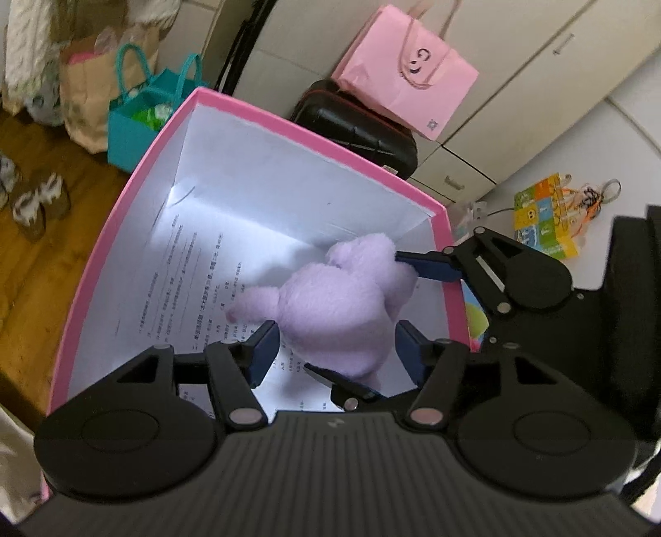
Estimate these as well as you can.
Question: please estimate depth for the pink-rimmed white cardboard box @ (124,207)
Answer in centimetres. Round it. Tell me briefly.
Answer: Somewhere near 11 cm.

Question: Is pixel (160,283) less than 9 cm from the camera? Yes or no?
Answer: No.

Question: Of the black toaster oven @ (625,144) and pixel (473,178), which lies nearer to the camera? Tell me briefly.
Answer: I can't answer that: there isn't a black toaster oven in the photo.

